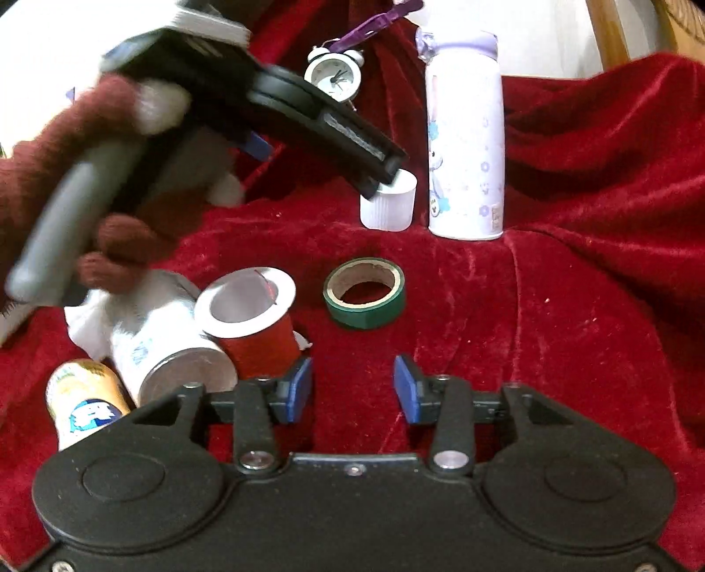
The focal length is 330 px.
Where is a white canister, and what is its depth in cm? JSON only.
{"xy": [463, 80], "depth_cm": 19.7}
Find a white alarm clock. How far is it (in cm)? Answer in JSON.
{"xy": [336, 74], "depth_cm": 25.5}
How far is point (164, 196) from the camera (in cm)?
11.6
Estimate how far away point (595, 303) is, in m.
0.167
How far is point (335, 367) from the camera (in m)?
0.170
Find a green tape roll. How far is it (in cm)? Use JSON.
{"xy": [370, 314], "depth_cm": 18.1}
